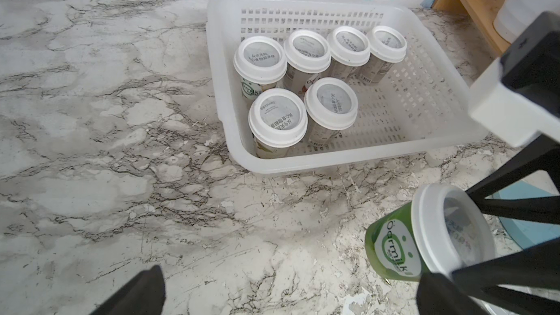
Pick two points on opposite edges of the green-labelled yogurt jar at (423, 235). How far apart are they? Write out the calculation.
True size ≈ 9.1 cm
Opposite edges: (367, 257), (481, 213)
Size in the image = sqrt((481 - 367)^2 + (257 - 213)^2) = 122 px
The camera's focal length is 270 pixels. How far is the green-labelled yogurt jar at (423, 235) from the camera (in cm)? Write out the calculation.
Depth = focal length * true size / size in the image = 270 * 9.1 / 122 = 20.1 cm
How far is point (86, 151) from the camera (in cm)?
33.2
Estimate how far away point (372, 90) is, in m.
0.50
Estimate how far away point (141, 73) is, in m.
0.41
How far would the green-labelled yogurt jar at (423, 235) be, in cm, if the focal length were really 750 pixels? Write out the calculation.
Depth = focal length * true size / size in the image = 750 * 9.1 / 122 = 55.9 cm
